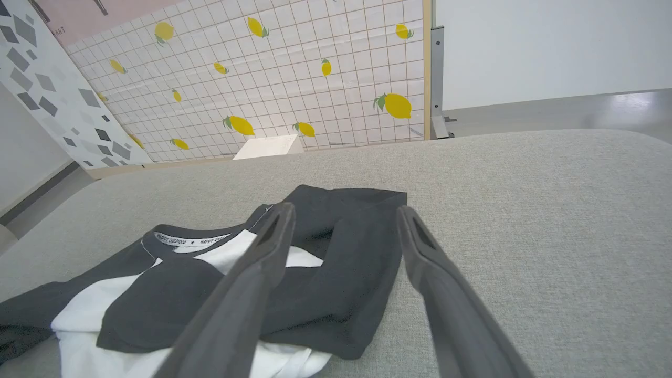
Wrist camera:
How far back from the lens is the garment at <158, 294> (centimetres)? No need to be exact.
Depth: 22 cm.
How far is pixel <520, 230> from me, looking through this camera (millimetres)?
That's 231 mm.
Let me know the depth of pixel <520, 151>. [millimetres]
The depth is 320 mm.
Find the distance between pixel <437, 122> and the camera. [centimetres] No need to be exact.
Estimated at 92 cm.
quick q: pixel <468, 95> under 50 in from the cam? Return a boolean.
true
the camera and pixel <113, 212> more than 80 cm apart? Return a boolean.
false
